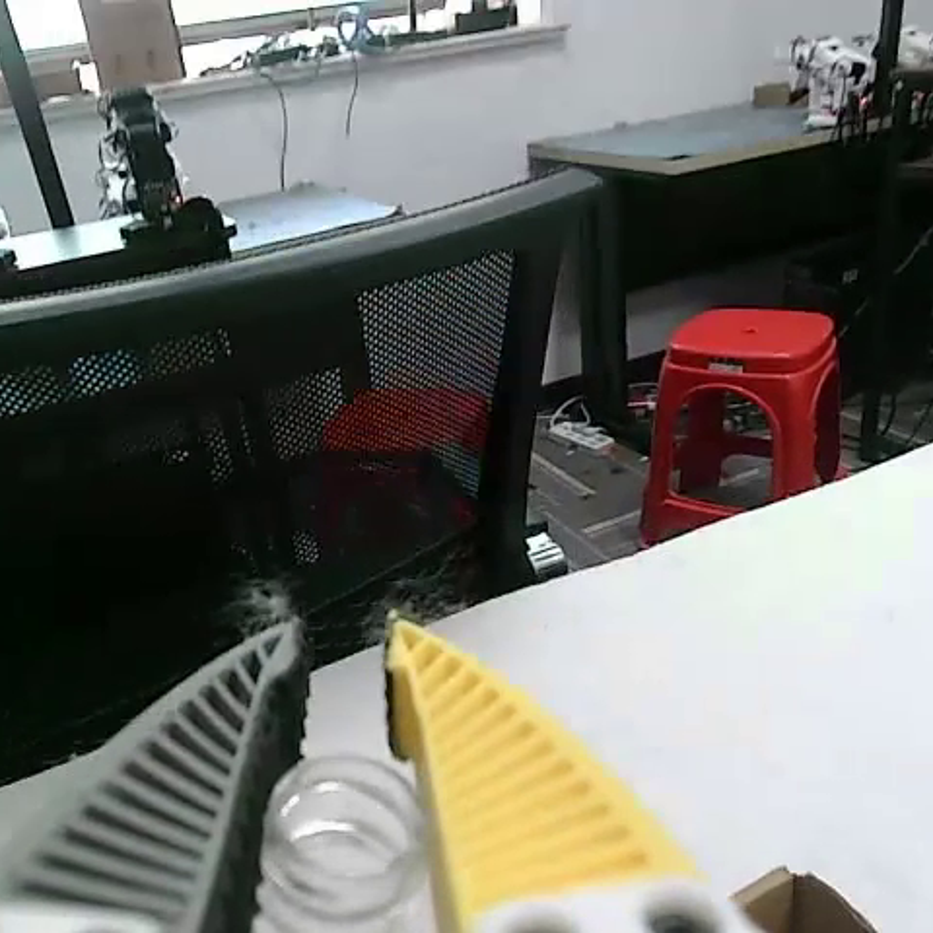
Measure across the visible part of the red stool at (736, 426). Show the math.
Physical size ~ 37.8 cm
Edges: (652, 426), (838, 426)
Size in the image = 838 - 652 = 186 px
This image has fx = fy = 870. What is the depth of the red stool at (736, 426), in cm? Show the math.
Depth = focal length * physical size / size in the image = 870 * 37.8 / 186 = 176.8 cm
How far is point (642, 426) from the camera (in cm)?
249.6
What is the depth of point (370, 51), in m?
2.208
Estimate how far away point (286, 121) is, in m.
2.212
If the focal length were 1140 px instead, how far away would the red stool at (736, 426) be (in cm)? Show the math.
Depth = focal length * physical size / size in the image = 1140 * 37.8 / 186 = 231.7 cm
